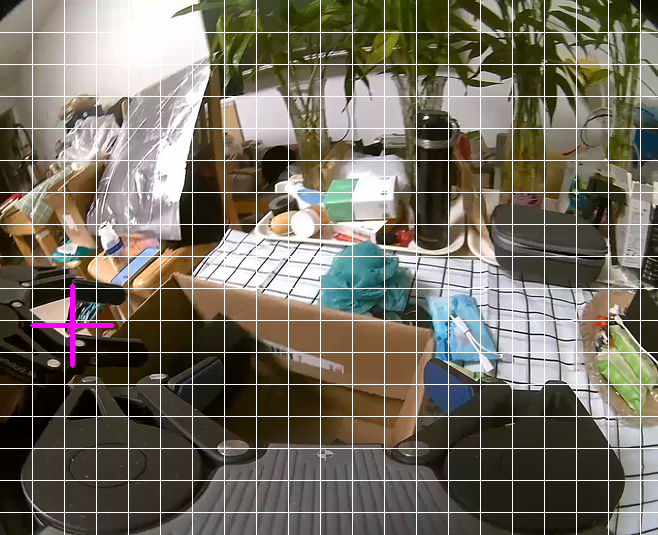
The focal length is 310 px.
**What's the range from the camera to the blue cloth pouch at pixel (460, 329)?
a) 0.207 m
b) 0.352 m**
b)

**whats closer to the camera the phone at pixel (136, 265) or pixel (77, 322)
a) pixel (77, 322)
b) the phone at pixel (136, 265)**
b)

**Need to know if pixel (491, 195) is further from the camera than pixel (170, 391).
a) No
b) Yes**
b)

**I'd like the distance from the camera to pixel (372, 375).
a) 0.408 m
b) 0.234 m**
b)

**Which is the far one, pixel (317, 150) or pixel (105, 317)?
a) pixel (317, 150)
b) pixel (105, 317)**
b)

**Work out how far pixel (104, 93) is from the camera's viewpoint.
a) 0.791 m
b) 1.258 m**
b)

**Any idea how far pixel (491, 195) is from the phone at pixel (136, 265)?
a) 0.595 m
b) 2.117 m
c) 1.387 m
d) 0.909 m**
d)

